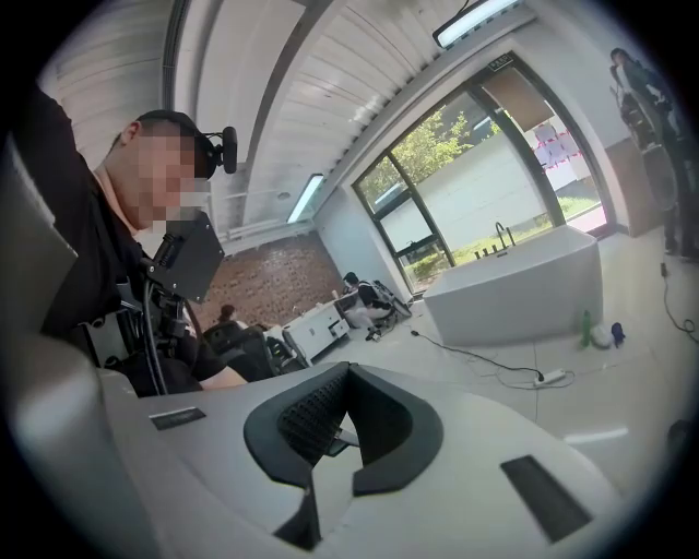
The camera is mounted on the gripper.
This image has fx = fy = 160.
Can you tell how far the surface at <261, 300> is from the camera in feet? Answer: Roughly 15.8 feet
Can you tell how far the surface at <318, 149> is from the camera in feet? Answer: Roughly 11.1 feet
Can you tell how far the surface at <412, 233> is from the camera in feet? Answer: Roughly 14.3 feet
Can you tell how far the surface at <330, 166> is from the camera in feet? Answer: Roughly 14.1 feet
Can you tell how far the surface at <390, 165> is from the camera in feet? Answer: Roughly 13.1 feet
Can you tell how far the surface at <383, 226> is from the camera in feet? Answer: Roughly 16.3 feet
how far away is the surface at <388, 135> from the camera in this shot
I need it in feet. Answer: Roughly 10.8 feet
